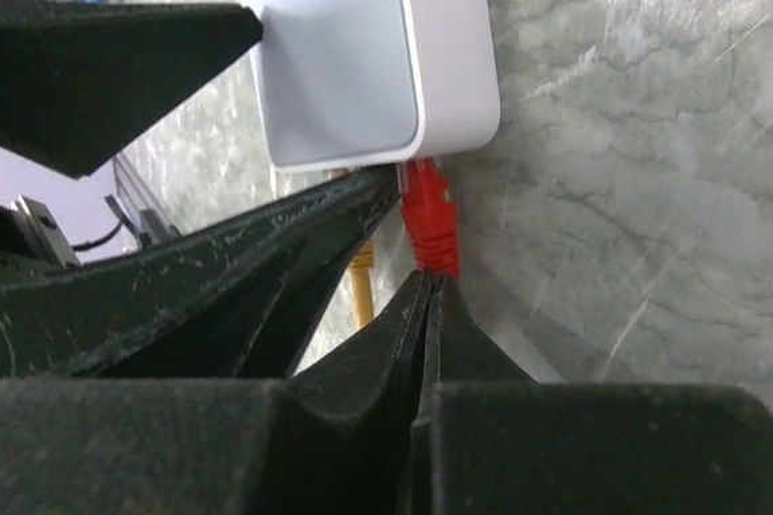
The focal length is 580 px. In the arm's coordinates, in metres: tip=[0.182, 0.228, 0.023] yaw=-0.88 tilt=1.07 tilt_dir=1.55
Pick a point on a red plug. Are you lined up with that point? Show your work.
Red plug: at (429, 209)
Going straight down, the gripper lands at: (431, 285)
Error right in the image ≈ -0.003 m
Error up in the image ≈ 0.019 m
Image right, in the arm's axes = (cos(yaw), sin(yaw)) = (cos(-0.88), sin(-0.88)) = (0.637, -0.771)
Image up, in the arm's axes = (-sin(yaw), cos(yaw)) = (0.771, 0.637)
Move = error right × image right + error up × image up = -0.003 × (0.637, -0.771) + 0.019 × (0.771, 0.637) = (0.013, 0.014) m
Target = tip + move = (0.182, 0.228) + (0.013, 0.014) = (0.195, 0.242) m
Length of the move = √(0.013² + 0.014²) = 0.019 m
Lined up (within 0.02 m)? 0.019 < 0.02, so yes
